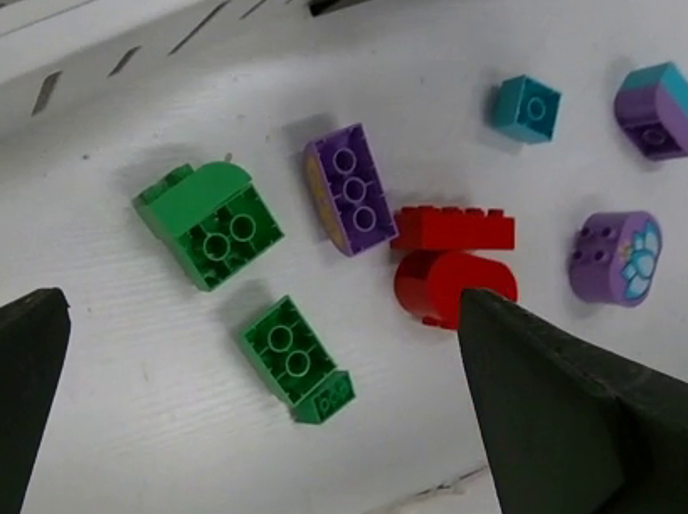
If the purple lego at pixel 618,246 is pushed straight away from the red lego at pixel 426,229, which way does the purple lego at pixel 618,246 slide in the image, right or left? Right
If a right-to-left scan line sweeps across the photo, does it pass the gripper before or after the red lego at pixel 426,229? After
